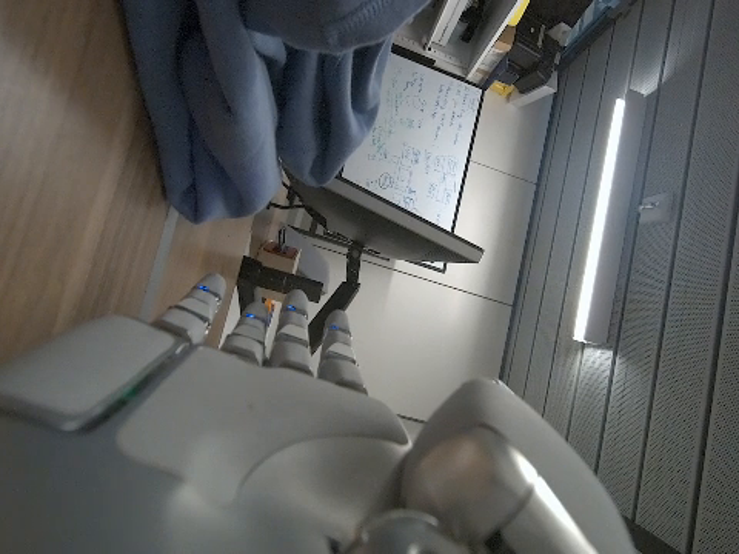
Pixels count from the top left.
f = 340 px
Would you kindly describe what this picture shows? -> A sideways view of a room shows a robotic hand in the foreground, blue fabric on a wooden surface, a monitor, a whiteboard with writing and a lit ceiling light.
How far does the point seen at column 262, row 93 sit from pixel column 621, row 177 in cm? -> 201.6cm
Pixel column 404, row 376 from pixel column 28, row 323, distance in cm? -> 229.0cm
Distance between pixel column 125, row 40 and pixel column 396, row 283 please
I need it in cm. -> 220.1cm
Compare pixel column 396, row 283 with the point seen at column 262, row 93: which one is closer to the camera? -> the point seen at column 262, row 93
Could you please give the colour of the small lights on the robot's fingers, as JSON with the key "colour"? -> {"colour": "blue"}
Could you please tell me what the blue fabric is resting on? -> A wooden surface
